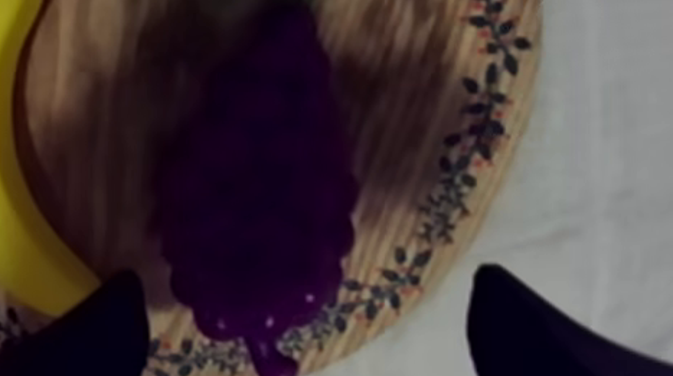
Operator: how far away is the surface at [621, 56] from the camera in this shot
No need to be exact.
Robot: 229 mm
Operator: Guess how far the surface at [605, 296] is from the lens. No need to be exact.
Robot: 272 mm
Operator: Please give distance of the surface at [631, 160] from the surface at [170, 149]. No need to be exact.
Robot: 212 mm
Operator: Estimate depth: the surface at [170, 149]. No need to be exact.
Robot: 197 mm
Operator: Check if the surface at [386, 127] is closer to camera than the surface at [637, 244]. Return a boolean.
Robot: true
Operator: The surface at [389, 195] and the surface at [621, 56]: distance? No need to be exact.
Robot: 128 mm
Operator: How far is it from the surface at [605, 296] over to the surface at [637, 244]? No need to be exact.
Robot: 32 mm
